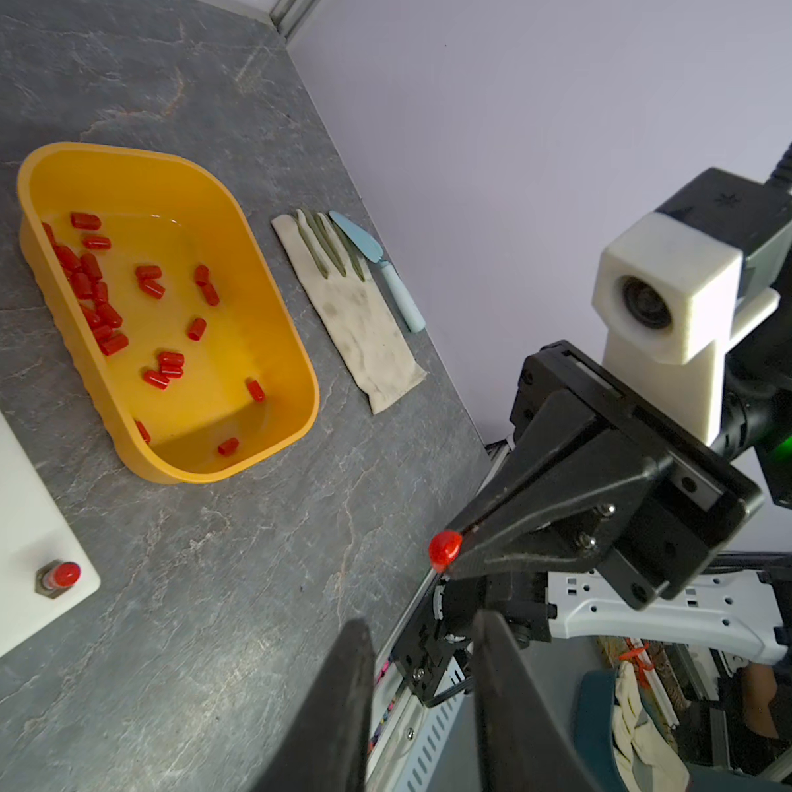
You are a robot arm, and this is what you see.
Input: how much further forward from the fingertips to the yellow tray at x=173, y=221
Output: 376 mm
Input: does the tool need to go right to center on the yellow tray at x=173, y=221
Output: No
